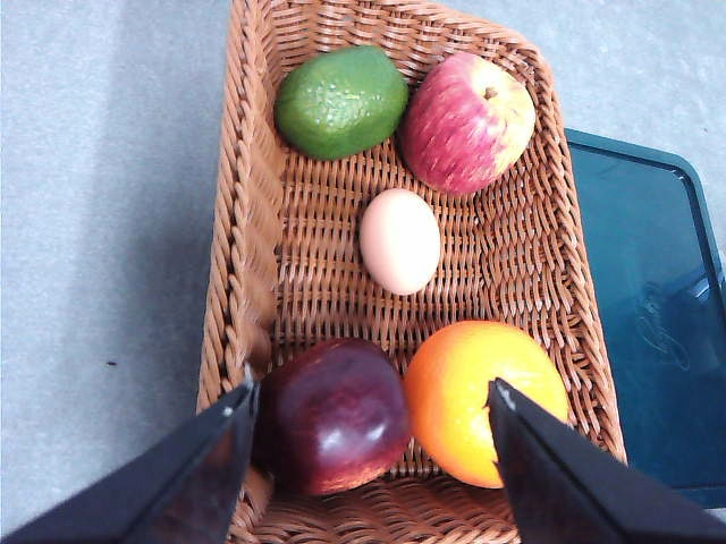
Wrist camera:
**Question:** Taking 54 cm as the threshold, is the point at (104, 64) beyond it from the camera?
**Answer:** No

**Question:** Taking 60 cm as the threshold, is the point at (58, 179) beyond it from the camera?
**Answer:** No

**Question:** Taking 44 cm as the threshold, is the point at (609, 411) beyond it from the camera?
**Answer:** No

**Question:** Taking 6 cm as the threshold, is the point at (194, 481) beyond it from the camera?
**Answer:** Yes

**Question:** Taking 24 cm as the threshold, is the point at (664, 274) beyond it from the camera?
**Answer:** Yes

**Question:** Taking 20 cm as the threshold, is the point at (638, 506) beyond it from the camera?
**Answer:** No

